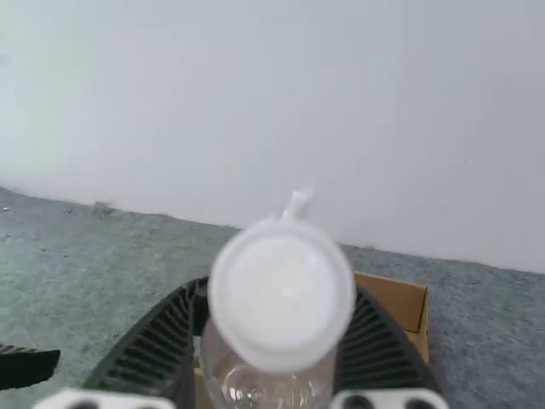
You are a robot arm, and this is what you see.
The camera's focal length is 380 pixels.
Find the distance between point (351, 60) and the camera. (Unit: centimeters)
42.4 centimeters
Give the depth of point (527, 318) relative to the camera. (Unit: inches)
15.6 inches
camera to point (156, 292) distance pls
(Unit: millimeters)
424 millimeters
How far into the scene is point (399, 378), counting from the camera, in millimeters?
83 millimeters
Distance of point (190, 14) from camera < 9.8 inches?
no
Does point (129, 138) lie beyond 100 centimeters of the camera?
no
